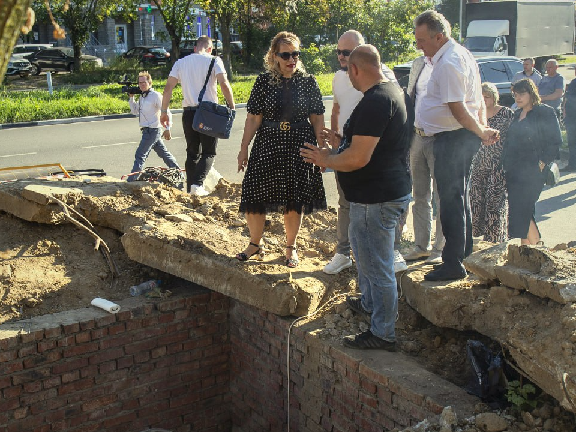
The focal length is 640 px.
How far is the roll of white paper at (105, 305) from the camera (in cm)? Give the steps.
Edge pixels: (92, 299), (119, 311)
Real size ≈ 22.1 cm
Apparent size = √((119 - 92)² + (311 - 299)²) = 30 px
Depth = focal length × real size / apparent size = 640 × 22.1 / 30 = 471.5 cm
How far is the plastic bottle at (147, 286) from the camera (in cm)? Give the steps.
Edge pixels: (129, 292), (161, 282)
Real size ≈ 27.3 cm
Apparent size = √((161 - 129)² + (292 - 282)²) = 34 px
Depth = focal length × real size / apparent size = 640 × 27.3 / 34 = 513.9 cm
